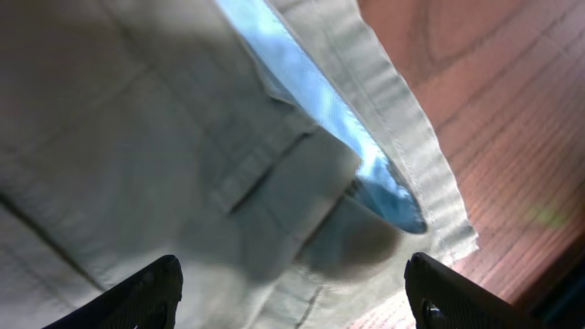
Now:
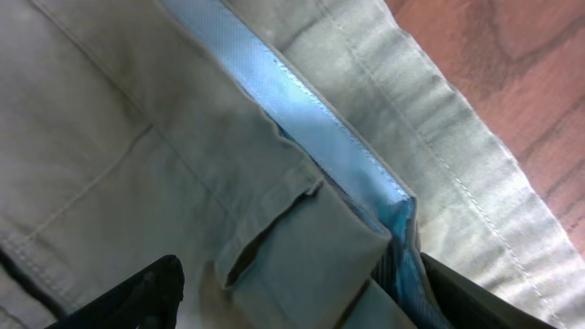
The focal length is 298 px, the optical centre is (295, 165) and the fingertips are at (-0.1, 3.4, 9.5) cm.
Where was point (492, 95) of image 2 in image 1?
[420, 85]
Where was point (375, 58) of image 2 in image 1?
[344, 40]
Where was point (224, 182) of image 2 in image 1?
[222, 124]
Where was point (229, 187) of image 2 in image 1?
[228, 129]
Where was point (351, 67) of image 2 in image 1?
[325, 45]
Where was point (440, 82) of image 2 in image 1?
[389, 67]
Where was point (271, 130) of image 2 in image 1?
[263, 85]
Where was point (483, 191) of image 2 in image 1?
[410, 150]
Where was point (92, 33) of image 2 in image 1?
out of view
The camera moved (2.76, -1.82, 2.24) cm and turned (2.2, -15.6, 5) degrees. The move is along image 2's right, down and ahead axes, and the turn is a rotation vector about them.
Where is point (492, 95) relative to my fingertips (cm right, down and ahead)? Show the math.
Same point in image 1: (420, 85)
Lens distortion: small
With the camera's turn undone = (420, 85) rotated by (-2.2, 15.6, -5) degrees = (520, 69)
Shift in x = 520 - 492 = 28 px
Pixels from centre = 520 - 295 = 225 px
Depth = (focal length * move right - pixels from centre * move ahead) / shift = (298 * 2.76 - 225 * 2.24) / 28 = (822.48 - 504) / 28 = 318.48 / 28 = 11.4 cm
Right of the camera = (x - centre x) * depth / focal length = (492 - 295) * 11.4 / 298 = 7.5 cm
Down from the camera = (y - centre y) * depth / focal length = (95 - 165) * 11.4 / 298 = -2.7 cm
Offset = (right, down, depth) - fingertips = (7.5, -2.7, 11.4) - (-0.1, 3.4, 9.5) = (7.6, -6.1, 1.9) cm
Between the fingers? no
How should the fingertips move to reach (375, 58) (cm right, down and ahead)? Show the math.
Same point in image 1: (344, 40)
Lens distortion: small
With the camera's turn undone = (344, 40) rotated by (-2.2, 15.6, -5) degrees = (420, 36)
Shift in x = 420 - 375 = 45 px
Pixels from centre = 420 - 295 = 125 px
Depth = (focal length * move right - pixels from centre * move ahead) / shift = (298 * 2.76 - 125 * 2.24) / 45 = (822.48 - 280) / 45 = 542.48 / 45 = 12.1 cm
Right of the camera = (x - centre x) * depth / focal length = (375 - 295) * 12.1 / 298 = 3.2 cm
Down from the camera = (y - centre y) * depth / focal length = (58 - 165) * 12.1 / 298 = -4.3 cm
Offset = (right, down, depth) - fingertips = (3.2, -4.3, 12.1) - (-0.1, 3.4, 9.5) = (3.3, -7.7, 2.6) cm
Between the fingers? no
